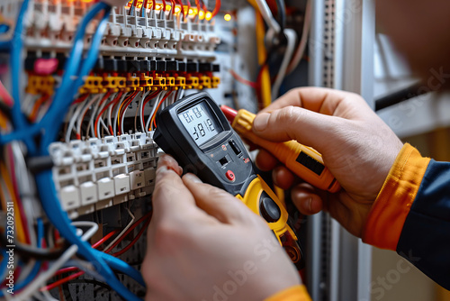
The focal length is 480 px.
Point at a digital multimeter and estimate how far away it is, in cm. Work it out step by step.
Pixel: (220, 160)
Edges: (170, 106), (303, 265)
Size in pixels = √((303 - 170)² + (265 - 106)²) = 207 px
True size ≈ 19.4 cm
Distance from the camera = focal length · true size / size in pixels = 480 · 19.4 / 207 = 45.0 cm
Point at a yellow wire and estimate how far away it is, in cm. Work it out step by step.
Pixel: (262, 60)
Edges: (257, 11), (266, 106)
Size in pixels = √((266 - 257)² + (106 - 11)²) = 95 px
True size ≈ 12.5 cm
Distance from the camera = focal length · true size / size in pixels = 480 · 12.5 / 95 = 63.2 cm
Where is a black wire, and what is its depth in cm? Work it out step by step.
Pixel: (400, 95)
Edges: (375, 105), (426, 86)
Size in pixels = √((426 - 375)² + (105 - 86)²) = 54 px
True size ≈ 7.0 cm
Distance from the camera = focal length · true size / size in pixels = 480 · 7.0 / 54 = 62.2 cm
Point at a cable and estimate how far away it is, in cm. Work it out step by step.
Pixel: (284, 61)
Edges: (274, 100), (293, 30)
Size in pixels = √((293 - 274)² + (100 - 30)²) = 73 px
True size ≈ 9.2 cm
Distance from the camera = focal length · true size / size in pixels = 480 · 9.2 / 73 = 60.5 cm
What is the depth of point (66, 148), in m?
0.379
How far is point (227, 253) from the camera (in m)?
0.371
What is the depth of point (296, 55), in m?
0.627
